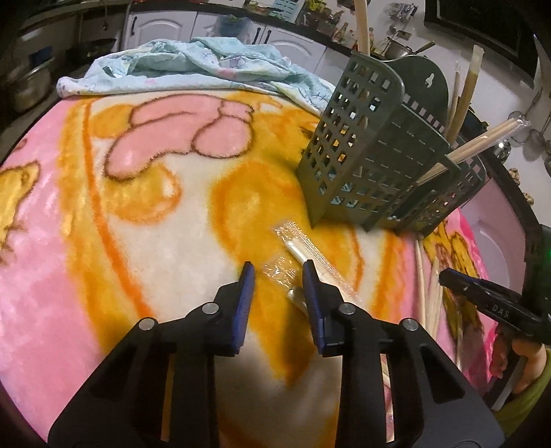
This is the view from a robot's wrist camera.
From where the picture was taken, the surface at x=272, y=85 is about 29.4 centimeters away.
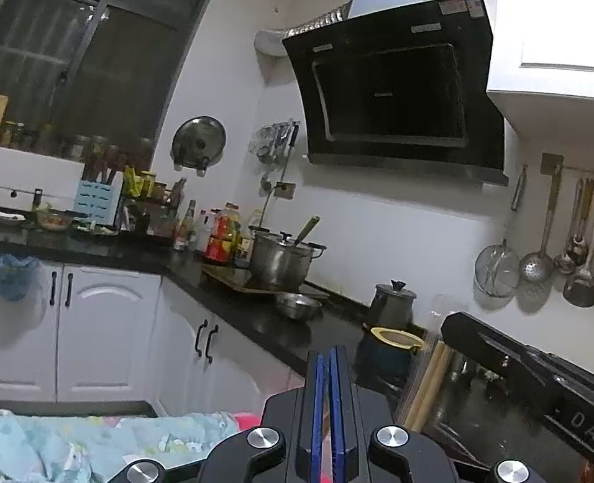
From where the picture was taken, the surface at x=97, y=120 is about 171.0 centimeters away.
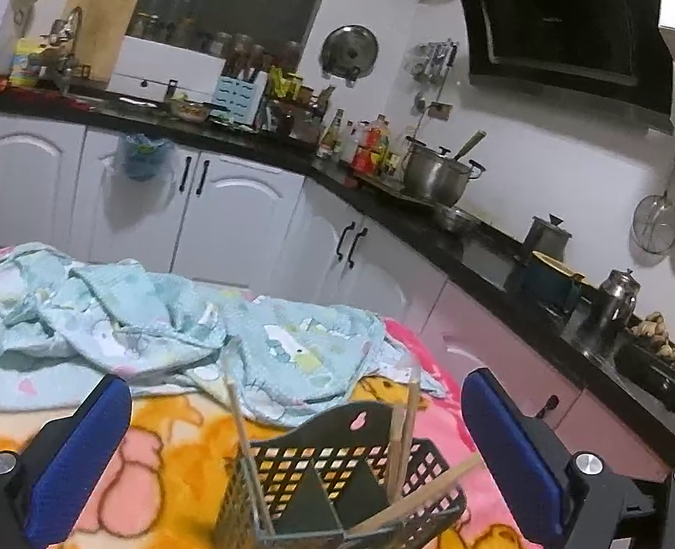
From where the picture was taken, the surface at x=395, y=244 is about 101.0 centimeters away.
